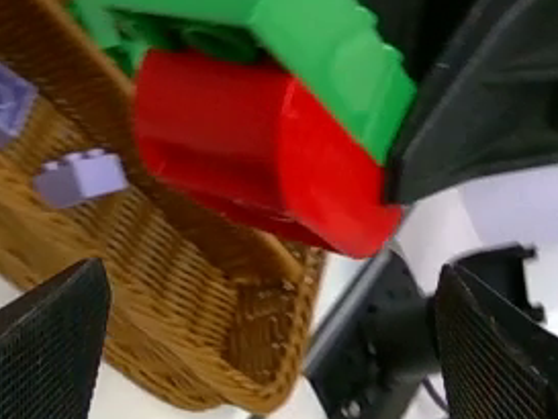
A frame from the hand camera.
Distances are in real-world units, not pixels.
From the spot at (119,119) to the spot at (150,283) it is 96 millimeters.
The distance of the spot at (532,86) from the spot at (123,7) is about 112 millimeters.
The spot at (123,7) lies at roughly 127 millimeters from the camera.
